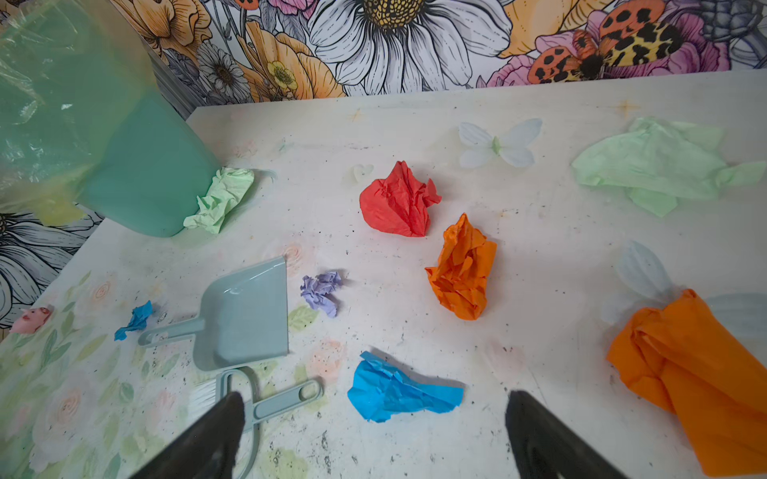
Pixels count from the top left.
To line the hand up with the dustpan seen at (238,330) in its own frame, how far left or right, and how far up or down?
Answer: Left 17.4 centimeters; down 15.0 centimeters
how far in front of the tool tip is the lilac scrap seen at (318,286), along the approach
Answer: 20.1 centimeters
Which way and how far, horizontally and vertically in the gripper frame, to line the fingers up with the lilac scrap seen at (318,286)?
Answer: Left 6.4 centimeters; down 8.5 centimeters
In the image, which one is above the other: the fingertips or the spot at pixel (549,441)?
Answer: The fingertips
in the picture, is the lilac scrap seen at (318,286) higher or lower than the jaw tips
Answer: Higher
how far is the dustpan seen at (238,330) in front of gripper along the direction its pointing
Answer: 20.7 centimeters
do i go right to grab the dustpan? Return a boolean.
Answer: False
